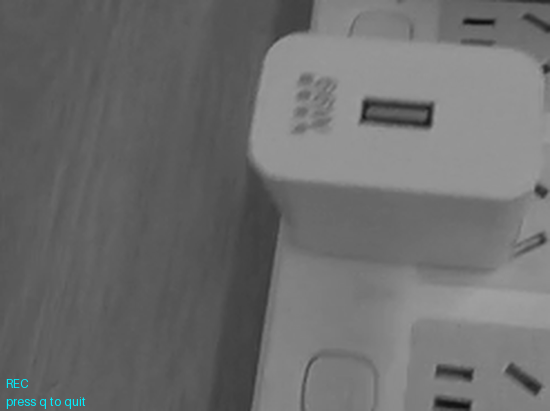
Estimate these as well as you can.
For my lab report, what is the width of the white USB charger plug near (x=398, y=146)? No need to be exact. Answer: Around 50 millimetres.
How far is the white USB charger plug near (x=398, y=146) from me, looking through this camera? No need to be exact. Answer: Around 151 millimetres.
